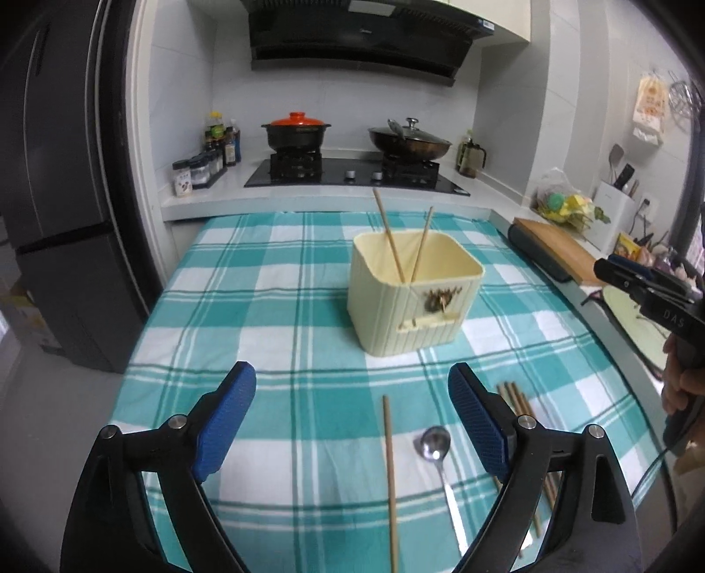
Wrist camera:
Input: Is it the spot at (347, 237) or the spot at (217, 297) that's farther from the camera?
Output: the spot at (347, 237)
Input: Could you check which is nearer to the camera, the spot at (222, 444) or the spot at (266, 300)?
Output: the spot at (222, 444)
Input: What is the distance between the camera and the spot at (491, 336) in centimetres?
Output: about 40.0 cm
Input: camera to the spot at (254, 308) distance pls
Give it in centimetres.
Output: about 41.1 cm
